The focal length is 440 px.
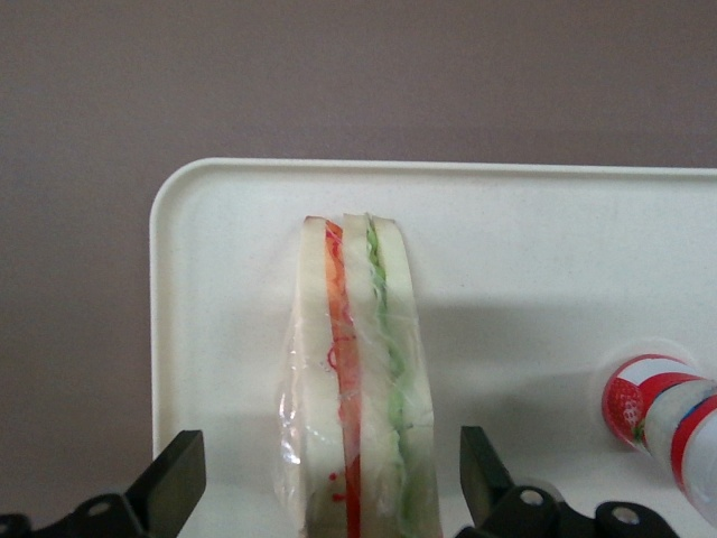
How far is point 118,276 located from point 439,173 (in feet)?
0.579

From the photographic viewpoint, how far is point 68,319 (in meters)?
0.233

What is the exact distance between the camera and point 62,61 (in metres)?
0.223

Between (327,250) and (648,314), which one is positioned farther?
(648,314)

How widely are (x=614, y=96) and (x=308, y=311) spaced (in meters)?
0.185

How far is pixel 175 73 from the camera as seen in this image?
22.1 cm

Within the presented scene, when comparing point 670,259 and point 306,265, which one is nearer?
point 306,265

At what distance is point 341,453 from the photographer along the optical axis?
0.137 metres

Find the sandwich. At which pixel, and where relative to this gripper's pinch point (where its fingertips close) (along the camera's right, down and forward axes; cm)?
(353, 382), offset (0.9, -1.5, -1.1)

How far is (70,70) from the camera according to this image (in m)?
0.223

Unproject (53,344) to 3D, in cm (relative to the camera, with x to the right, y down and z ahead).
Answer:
(-16.8, 3.7, 23.4)

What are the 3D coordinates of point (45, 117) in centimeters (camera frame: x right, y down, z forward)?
(-16.5, -8.3, 22.5)

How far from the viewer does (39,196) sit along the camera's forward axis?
22.9cm

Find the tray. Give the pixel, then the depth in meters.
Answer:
(538,270), 0.220 meters

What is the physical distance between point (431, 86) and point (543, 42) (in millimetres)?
59

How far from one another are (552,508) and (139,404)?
0.214 metres

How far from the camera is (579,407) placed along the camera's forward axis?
224 mm

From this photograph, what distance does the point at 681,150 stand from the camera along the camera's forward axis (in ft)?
0.708
